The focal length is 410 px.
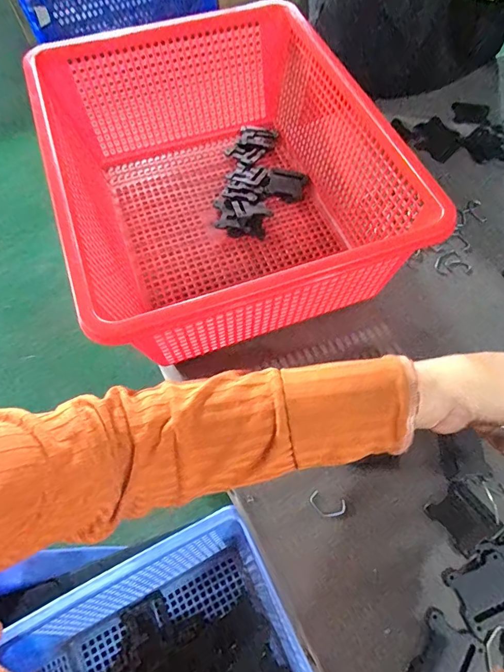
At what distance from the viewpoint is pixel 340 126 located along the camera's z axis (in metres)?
0.476

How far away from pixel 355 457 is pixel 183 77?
52.1cm

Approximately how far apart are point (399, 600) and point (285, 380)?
206mm

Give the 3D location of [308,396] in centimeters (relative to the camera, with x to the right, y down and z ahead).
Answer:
(3.6, 3.9, 25.8)

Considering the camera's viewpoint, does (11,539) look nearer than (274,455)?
Yes

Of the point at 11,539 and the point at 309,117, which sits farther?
the point at 309,117

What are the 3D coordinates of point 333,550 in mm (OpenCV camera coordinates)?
(68, 179, 328)

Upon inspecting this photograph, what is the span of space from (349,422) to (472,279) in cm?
30.5

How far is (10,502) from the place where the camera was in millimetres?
197

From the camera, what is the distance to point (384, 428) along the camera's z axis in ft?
0.836

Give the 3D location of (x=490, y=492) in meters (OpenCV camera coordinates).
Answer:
(0.207, 0.136, 0.340)

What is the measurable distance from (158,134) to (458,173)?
1.342 ft

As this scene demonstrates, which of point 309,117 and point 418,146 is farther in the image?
point 418,146

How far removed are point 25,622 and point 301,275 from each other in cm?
35.4

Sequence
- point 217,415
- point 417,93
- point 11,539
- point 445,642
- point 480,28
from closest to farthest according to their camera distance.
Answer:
point 11,539 → point 217,415 → point 445,642 → point 480,28 → point 417,93

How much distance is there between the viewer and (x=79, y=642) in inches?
15.75

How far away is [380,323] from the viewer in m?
0.434

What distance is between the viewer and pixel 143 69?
52.5 centimetres

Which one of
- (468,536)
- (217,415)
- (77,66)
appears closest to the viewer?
(217,415)

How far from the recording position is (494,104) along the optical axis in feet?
2.032

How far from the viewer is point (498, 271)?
0.463 m

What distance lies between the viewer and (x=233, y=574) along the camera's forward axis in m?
0.427

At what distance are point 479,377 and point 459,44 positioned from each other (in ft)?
1.772
